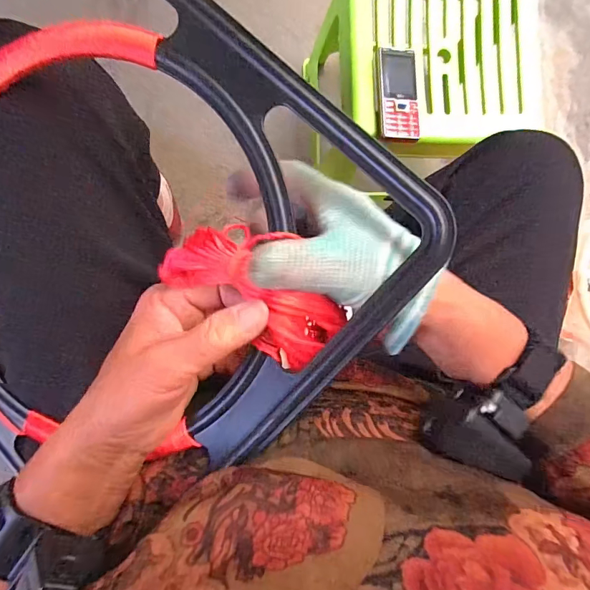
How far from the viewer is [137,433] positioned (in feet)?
0.729

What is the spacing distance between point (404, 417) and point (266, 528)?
0.119m

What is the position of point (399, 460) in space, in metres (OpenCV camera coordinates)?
(0.057, 0.090, 0.217)

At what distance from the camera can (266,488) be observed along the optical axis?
0.193 meters

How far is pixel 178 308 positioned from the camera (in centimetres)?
23.8

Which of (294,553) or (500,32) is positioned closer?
(294,553)

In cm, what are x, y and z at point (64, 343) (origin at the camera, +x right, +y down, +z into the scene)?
(-18.2, 3.8, 31.7)

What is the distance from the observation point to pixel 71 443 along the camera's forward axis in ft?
0.714

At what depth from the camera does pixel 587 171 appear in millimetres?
875

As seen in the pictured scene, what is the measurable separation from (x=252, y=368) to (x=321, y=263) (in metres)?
0.080

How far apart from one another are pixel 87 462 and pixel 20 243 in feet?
0.579

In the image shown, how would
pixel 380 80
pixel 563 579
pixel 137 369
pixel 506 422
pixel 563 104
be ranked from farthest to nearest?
pixel 563 104 → pixel 380 80 → pixel 506 422 → pixel 137 369 → pixel 563 579

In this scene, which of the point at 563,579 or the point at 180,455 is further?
the point at 180,455

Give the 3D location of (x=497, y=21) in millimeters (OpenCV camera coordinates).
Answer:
(289, -390, 570)

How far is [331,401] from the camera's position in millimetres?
265

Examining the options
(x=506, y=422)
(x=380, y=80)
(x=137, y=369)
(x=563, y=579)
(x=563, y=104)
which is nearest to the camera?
(x=563, y=579)

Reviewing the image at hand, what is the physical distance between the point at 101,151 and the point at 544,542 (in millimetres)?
358

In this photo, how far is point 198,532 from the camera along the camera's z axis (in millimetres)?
188

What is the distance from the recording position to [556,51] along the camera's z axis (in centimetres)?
89.0

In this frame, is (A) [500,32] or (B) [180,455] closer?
(B) [180,455]

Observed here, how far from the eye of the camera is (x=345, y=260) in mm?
212

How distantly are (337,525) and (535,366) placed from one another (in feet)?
0.496

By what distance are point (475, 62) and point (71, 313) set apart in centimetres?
60.7
